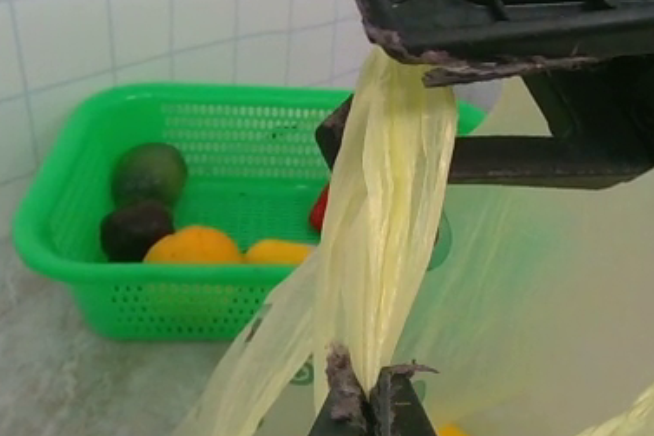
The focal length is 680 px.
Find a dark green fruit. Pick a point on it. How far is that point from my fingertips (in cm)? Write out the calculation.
Where the fingertips would meet: at (370, 407), depth ~ 9.6 cm
Dark green fruit: at (151, 171), depth ~ 58.2 cm
Forward = object depth - fingertip depth = 58.2 - 9.6 = 48.6 cm
Right of the fingertips ~ -18.0 cm
Down from the fingertips ~ -3.5 cm
Straight-line distance = sqrt(forward**2 + right**2 + down**2) = sqrt(48.6**2 + (-18.0)**2 + (-3.5)**2) = 51.9 cm
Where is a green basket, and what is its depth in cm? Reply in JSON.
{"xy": [245, 139], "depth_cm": 64.8}
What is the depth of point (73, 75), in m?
0.58
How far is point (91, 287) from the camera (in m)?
0.44
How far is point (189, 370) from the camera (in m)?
0.48
